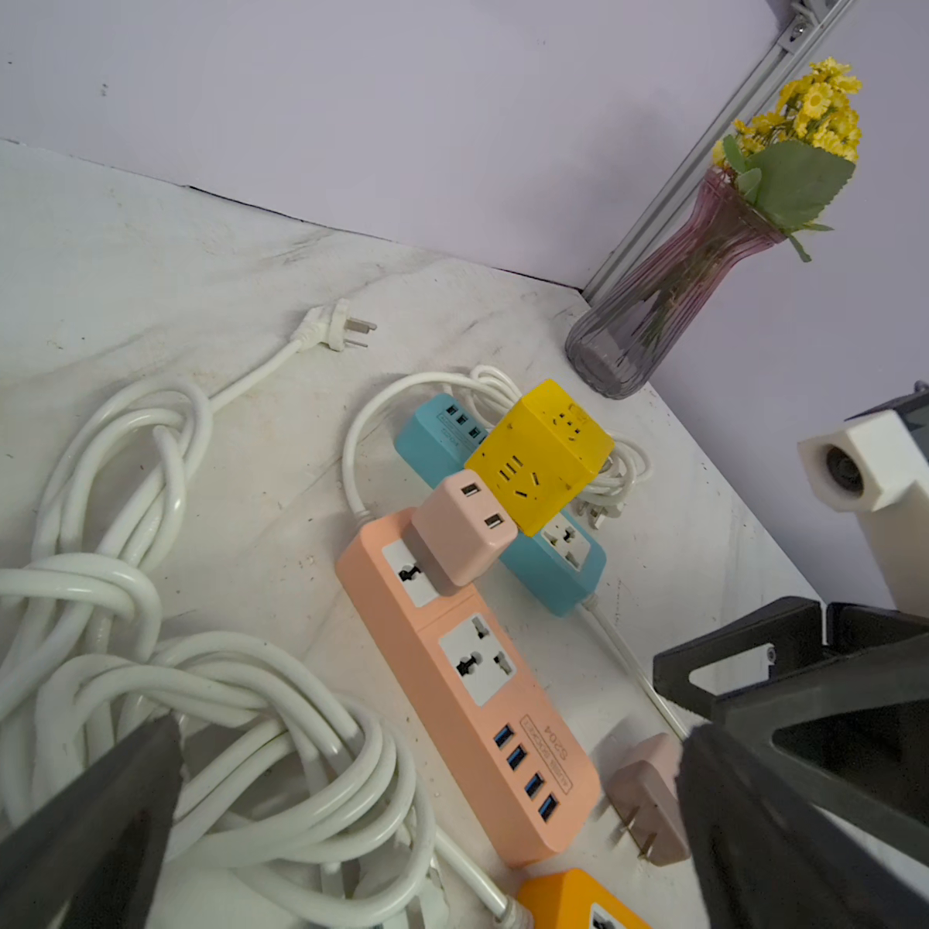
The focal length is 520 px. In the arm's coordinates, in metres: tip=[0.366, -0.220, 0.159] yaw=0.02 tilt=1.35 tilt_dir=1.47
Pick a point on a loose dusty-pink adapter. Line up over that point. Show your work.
Loose dusty-pink adapter: pixel (646, 791)
Going straight down, the gripper lands at: (251, 898)
Gap right in the picture ≈ 0.186 m
Gap up in the picture ≈ 0.056 m
Picture right, in the arm's axes = (cos(yaw), sin(yaw)) = (cos(0.02), sin(0.02)) = (1.000, 0.020)
Picture up, in the arm's axes = (-sin(yaw), cos(yaw)) = (-0.020, 1.000)
Move = gap right × picture right + gap up × picture up = 0.186 × (1.000, 0.020) + 0.056 × (-0.020, 1.000) = (0.185, 0.060) m
Target = tip + move = (0.366, -0.220) + (0.185, 0.060) = (0.551, -0.160) m
Distance to move = √(0.185² + 0.060²) = 0.194 m
Lined up before moving (within 0.02 m)? 0.194 ≥ 0.02, so no
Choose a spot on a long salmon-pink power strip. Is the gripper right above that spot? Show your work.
Long salmon-pink power strip: pixel (470, 685)
Going straight down, the gripper lands at: (251, 898)
Gap right in the picture ≈ 0.079 m
Gap up in the picture ≈ 0.079 m
Picture right, in the arm's axes = (cos(yaw), sin(yaw)) = (cos(0.02), sin(0.02)) = (1.000, 0.020)
Picture up, in the arm's axes = (-sin(yaw), cos(yaw)) = (-0.020, 1.000)
Move = gap right × picture right + gap up × picture up = 0.079 × (1.000, 0.020) + 0.079 × (-0.020, 1.000) = (0.077, 0.081) m
Target = tip + move = (0.366, -0.220) + (0.077, 0.081) = (0.443, -0.139) m
Distance to move = √(0.077² + 0.081²) = 0.112 m
Lined up (within 0.02 m)? 0.112 ≥ 0.02, so no
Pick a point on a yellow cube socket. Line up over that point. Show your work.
Yellow cube socket: pixel (539, 455)
Going straight down, the gripper lands at: (251, 898)
Gap right in the picture ≈ 0.104 m
Gap up in the picture ≈ 0.197 m
Picture right, in the arm's axes = (cos(yaw), sin(yaw)) = (cos(0.02), sin(0.02)) = (1.000, 0.020)
Picture up, in the arm's axes = (-sin(yaw), cos(yaw)) = (-0.020, 1.000)
Move = gap right × picture right + gap up × picture up = 0.104 × (1.000, 0.020) + 0.197 × (-0.020, 1.000) = (0.100, 0.199) m
Target = tip + move = (0.366, -0.220) + (0.100, 0.199) = (0.466, -0.021) m
Distance to move = √(0.100² + 0.199²) = 0.223 m
Lined up before moving (within 0.02 m)? 0.223 ≥ 0.02, so no
